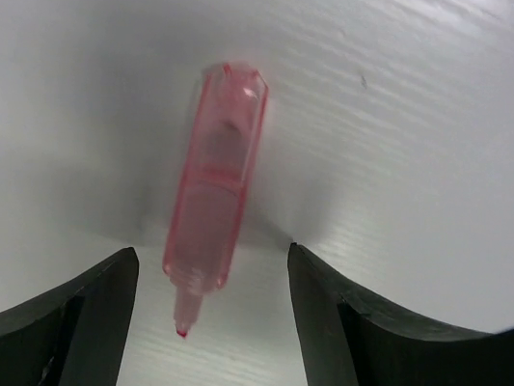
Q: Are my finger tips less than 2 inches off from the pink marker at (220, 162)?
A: Yep.
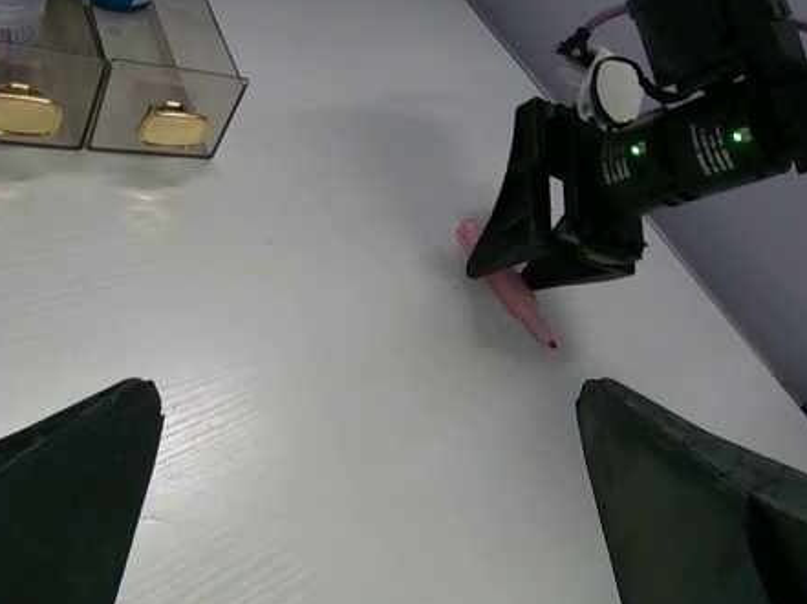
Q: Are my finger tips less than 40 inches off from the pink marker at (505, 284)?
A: Yep.
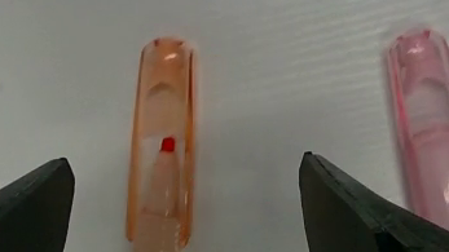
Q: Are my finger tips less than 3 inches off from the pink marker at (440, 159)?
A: Nope.
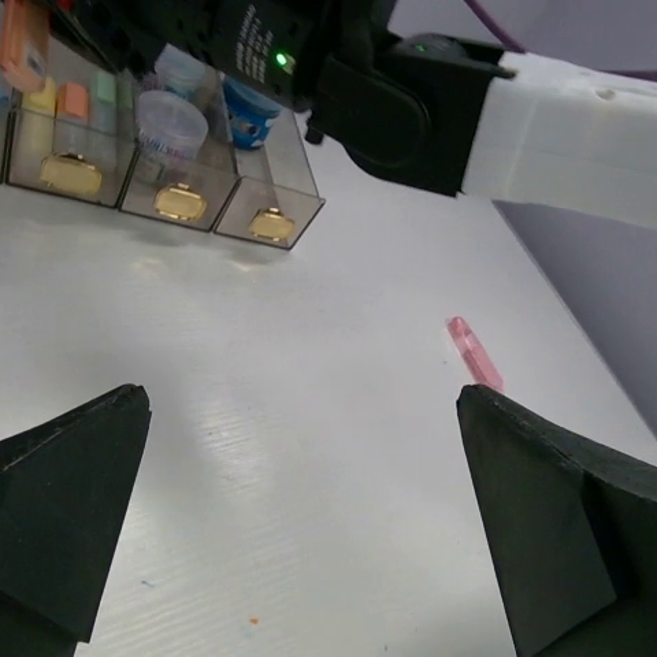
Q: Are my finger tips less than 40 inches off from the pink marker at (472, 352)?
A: Yep.
